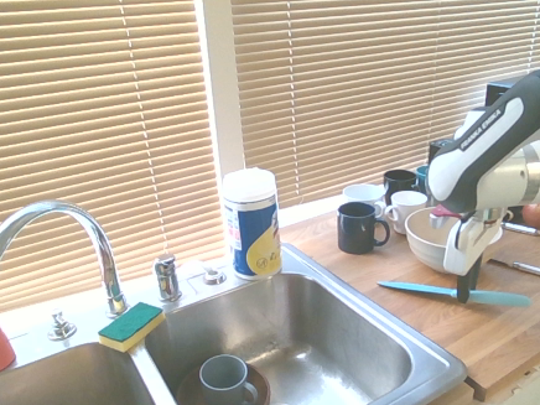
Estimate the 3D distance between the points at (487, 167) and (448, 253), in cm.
21.3
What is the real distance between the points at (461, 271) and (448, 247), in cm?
4.3
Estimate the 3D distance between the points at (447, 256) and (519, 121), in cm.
29.7
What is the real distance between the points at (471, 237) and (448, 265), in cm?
5.8
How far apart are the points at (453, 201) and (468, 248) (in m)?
0.135
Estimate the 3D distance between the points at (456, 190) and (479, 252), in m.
0.223
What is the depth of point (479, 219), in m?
0.786
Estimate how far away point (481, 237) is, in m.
0.818
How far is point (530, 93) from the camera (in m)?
0.524
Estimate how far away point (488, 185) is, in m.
0.650
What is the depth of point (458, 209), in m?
0.669
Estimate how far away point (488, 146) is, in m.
0.589
